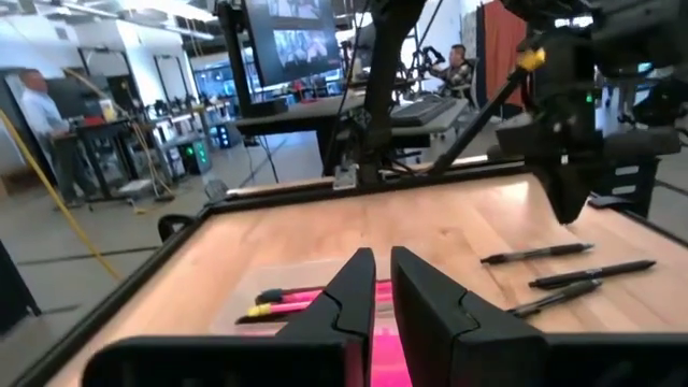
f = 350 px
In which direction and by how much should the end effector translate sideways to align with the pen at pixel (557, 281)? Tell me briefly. 0.222 m right, approximately.
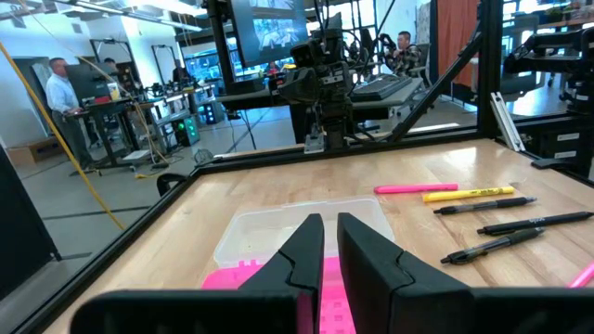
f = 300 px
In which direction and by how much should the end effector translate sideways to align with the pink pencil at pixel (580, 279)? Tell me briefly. 0.260 m right, approximately.
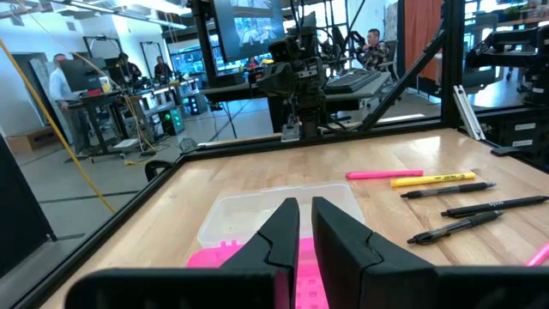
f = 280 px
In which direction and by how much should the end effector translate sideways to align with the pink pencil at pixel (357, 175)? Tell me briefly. 0.141 m right, approximately.
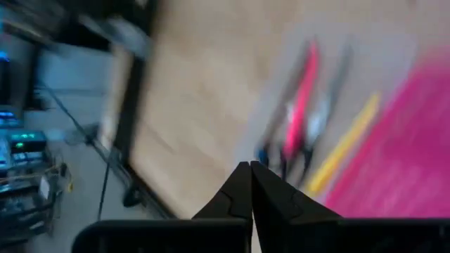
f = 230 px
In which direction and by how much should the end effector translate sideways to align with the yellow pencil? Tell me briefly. 0.104 m right, approximately.
